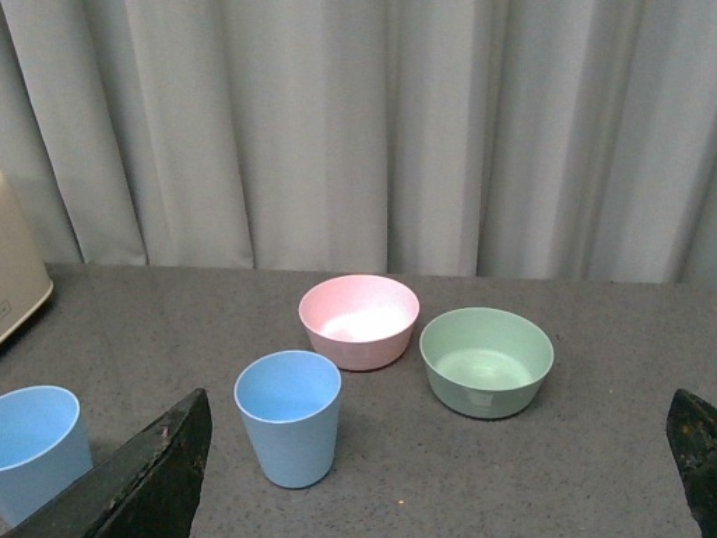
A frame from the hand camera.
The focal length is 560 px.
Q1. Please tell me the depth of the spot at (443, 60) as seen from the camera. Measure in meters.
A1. ~0.585m

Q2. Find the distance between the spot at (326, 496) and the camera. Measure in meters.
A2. ~0.417m

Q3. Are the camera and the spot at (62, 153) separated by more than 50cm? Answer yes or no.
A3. yes

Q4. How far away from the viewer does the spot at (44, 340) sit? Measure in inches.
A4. ~23.9in

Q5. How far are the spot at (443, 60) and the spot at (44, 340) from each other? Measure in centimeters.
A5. ~52.0cm

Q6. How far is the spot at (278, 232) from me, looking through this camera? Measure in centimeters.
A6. ~71.1cm

